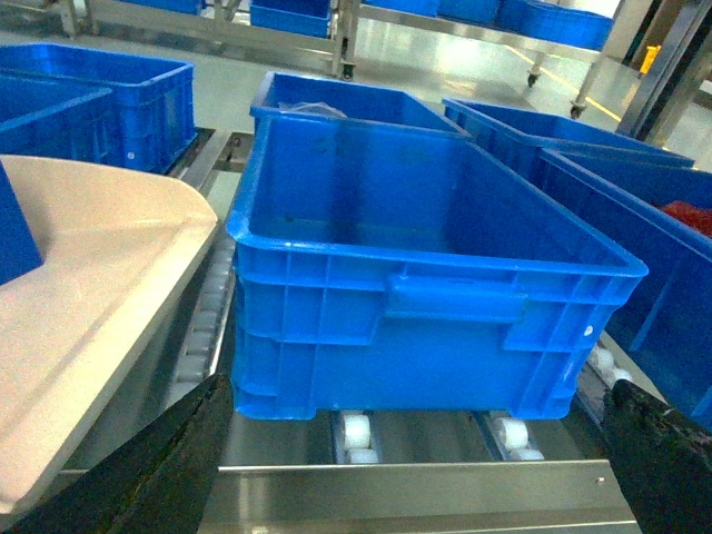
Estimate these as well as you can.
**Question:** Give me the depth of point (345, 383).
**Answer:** 37.0 cm.

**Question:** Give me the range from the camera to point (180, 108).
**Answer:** 92.4 cm.

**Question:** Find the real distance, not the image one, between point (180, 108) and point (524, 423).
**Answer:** 87.8 cm.

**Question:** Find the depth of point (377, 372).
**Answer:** 36.8 cm.

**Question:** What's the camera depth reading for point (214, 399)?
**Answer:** 8.8 cm.

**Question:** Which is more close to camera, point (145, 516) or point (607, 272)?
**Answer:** Point (145, 516).

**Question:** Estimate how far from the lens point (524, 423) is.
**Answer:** 42.5 cm.

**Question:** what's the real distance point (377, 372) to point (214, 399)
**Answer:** 28.9 cm.

